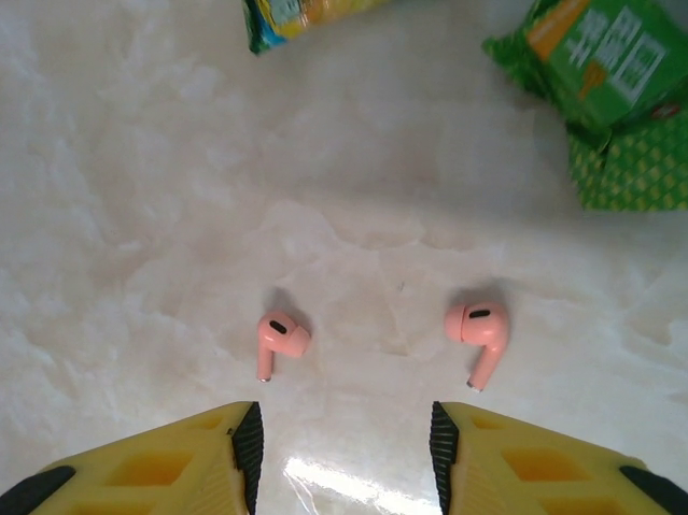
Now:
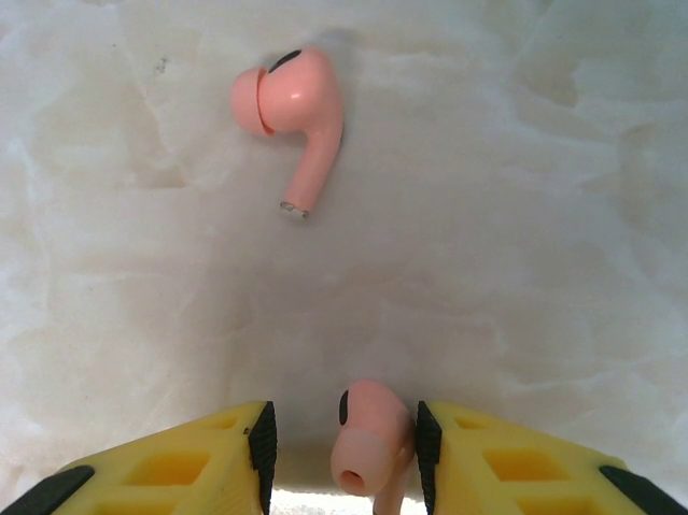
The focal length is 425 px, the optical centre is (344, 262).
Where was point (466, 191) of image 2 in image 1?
[585, 387]
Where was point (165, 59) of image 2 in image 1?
[403, 284]
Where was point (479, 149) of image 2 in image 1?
[596, 363]
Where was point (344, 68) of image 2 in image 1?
[511, 302]
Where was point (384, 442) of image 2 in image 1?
out of view
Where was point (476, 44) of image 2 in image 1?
[600, 298]
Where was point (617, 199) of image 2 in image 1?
out of view
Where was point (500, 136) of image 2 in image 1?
[611, 356]
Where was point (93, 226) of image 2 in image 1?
[353, 369]
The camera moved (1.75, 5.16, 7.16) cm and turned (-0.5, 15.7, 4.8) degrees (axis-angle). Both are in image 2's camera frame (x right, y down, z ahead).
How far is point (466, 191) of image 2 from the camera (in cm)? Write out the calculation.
In image 1: (585, 387)
Lens distortion: small
Corrected for the turn = (585, 387) rotated by (0.5, -15.7, -4.8) degrees = (457, 356)
Parallax in y = 356 - 191 = 165 px
Pixels from centre = 356 - 262 = 94 px
Depth = (focal length × move down - pixels from centre × move ahead) / parallax = (425 × 5.16 - 94 × 7.16) / 165 = (2193 - 673.04) / 165 = 1519.96 / 165 = 9.2 cm
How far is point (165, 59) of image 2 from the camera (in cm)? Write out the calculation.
In image 1: (403, 284)
Lens distortion: small
Corrected for the turn = (403, 284) rotated by (0.5, -15.7, -4.8) degrees = (287, 280)
Parallax in y = 280 - 59 = 221 px
Pixels from centre = 280 - 262 = 18 px
Depth = (focal length × move down - pixels from centre × move ahead) / parallax = (425 × 5.16 - 18 × 7.16) / 221 = (2193 - 128.88) / 221 = 2064.12 / 221 = 9.3 cm
